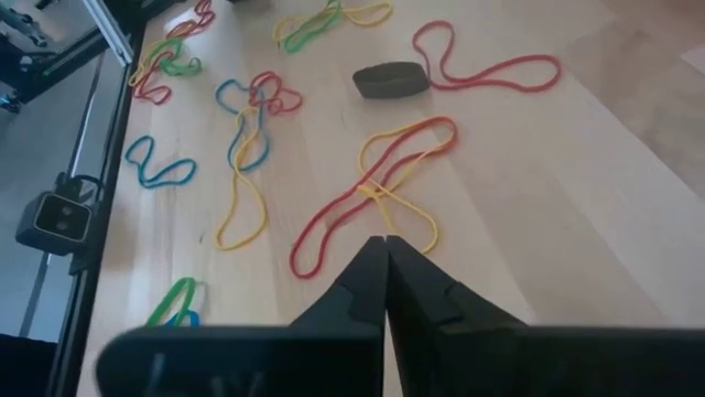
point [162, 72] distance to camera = 48.9 cm.
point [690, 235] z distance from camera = 16.2 cm.
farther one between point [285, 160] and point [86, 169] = Point [86, 169].
